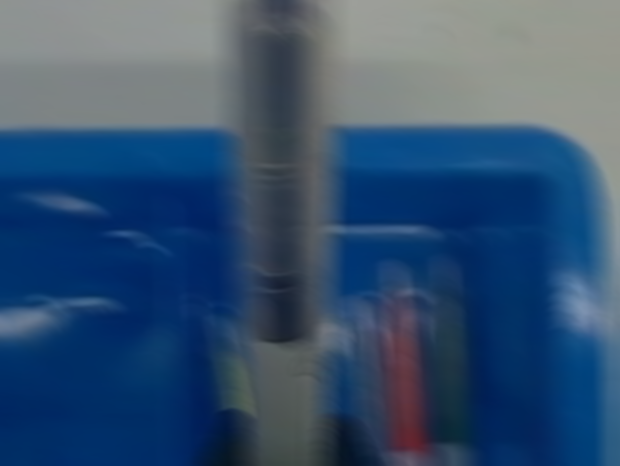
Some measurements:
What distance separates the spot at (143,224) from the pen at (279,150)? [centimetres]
17.0cm
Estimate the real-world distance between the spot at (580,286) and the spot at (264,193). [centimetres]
11.4cm
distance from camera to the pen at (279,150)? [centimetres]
9.1cm
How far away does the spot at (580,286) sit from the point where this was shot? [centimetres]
18.9cm
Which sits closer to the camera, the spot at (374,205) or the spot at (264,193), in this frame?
The spot at (264,193)
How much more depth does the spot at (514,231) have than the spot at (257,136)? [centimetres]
12.2cm
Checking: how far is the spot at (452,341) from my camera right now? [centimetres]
25.7cm
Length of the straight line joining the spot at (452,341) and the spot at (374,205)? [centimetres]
5.2cm
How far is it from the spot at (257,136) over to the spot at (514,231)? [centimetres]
13.2cm
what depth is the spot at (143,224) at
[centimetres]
25.5cm
